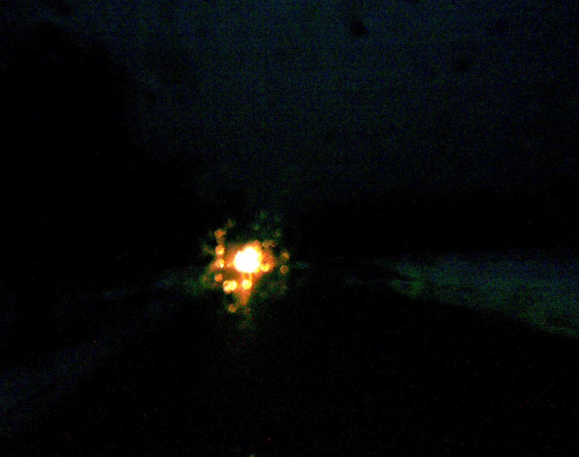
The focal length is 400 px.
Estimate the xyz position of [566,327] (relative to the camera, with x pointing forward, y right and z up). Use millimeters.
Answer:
(10901, 6983, -2540)

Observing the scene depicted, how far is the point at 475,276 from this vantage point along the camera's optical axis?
21.0m

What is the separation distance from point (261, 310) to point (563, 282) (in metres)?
12.5

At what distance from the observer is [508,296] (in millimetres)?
14967

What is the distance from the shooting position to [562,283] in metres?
16.1

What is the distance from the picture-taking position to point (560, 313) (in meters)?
11.8

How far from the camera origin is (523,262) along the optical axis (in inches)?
1108

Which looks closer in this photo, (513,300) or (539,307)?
(539,307)

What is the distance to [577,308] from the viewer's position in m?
12.4

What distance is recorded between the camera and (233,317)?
34.9ft

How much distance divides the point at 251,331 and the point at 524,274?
16.0 m

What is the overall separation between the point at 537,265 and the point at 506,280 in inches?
302

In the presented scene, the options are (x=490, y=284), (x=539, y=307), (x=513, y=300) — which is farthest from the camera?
(x=490, y=284)

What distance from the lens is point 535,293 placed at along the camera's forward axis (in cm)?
1510

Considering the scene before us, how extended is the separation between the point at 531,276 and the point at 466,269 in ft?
19.8

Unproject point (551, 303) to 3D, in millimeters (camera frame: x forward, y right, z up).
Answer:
(12811, 7732, -2272)

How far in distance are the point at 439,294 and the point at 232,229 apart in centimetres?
6046

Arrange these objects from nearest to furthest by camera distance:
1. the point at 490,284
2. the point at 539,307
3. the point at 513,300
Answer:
the point at 539,307 → the point at 513,300 → the point at 490,284

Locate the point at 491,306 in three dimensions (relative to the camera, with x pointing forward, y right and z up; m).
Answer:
(14.40, 6.81, -2.69)

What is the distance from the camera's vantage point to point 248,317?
10210 millimetres

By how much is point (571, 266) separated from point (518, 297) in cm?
963
